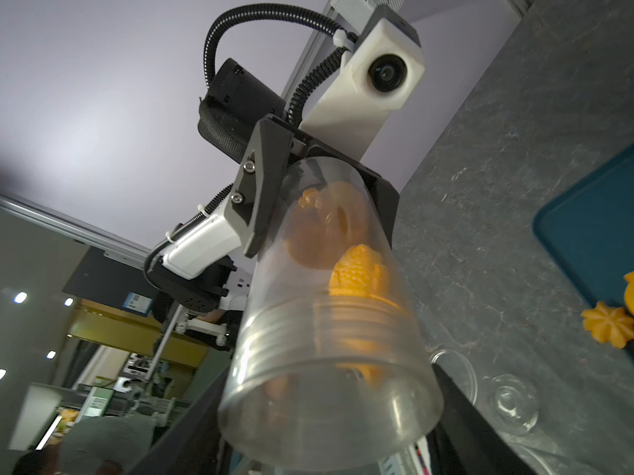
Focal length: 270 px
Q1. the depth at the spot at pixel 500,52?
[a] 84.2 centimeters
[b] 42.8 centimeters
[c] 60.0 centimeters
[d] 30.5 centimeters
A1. c

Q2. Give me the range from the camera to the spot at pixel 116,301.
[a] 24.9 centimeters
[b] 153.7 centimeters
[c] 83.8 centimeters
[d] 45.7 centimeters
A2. c

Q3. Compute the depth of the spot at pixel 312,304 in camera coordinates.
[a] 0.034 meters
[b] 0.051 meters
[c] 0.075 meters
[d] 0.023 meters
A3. c

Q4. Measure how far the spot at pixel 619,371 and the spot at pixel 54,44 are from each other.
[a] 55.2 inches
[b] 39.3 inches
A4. b

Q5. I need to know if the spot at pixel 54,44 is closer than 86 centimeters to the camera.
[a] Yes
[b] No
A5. a

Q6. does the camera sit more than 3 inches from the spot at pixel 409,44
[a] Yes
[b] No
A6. a

